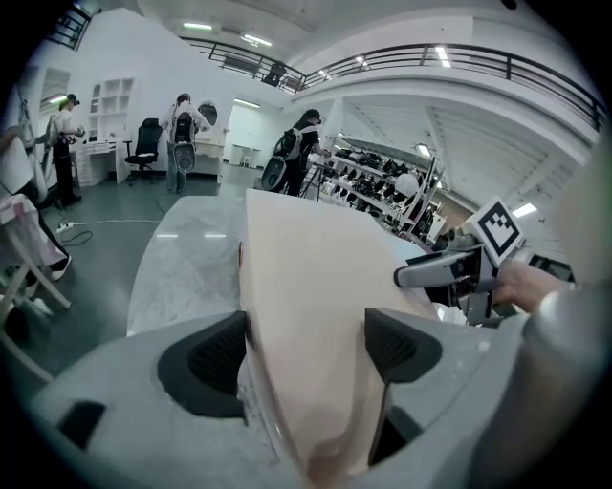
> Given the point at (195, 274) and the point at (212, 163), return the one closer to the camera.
The point at (195, 274)
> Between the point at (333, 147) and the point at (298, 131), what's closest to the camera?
The point at (298, 131)
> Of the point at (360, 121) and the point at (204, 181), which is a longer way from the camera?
The point at (360, 121)
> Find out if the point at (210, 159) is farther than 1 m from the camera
Yep
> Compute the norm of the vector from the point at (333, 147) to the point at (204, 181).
Around 2.65 m
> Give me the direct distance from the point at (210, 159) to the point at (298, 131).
Around 2.00 m
